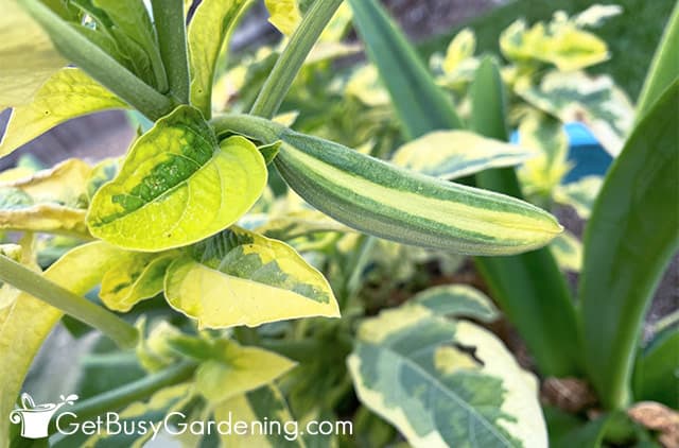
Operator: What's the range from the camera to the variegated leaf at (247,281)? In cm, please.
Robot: 26.1 cm.
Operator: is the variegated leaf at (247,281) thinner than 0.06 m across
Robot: Yep.
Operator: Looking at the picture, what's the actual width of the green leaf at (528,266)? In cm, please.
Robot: 3.6 cm.
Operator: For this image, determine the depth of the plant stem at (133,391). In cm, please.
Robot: 35.3 cm.
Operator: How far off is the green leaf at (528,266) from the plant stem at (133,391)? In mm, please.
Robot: 199 mm.
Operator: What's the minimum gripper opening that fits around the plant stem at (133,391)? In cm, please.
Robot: 0.7 cm.
